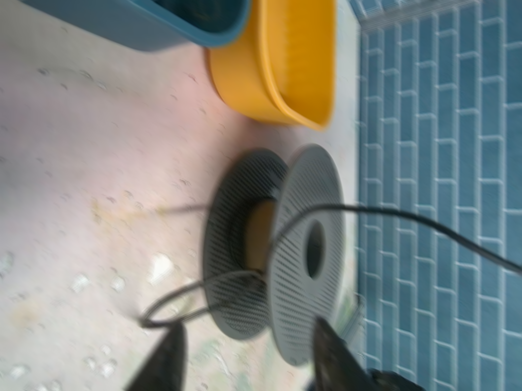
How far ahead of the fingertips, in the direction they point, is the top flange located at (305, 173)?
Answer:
around 15.6 cm
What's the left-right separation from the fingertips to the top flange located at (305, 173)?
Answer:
right 5.6 cm
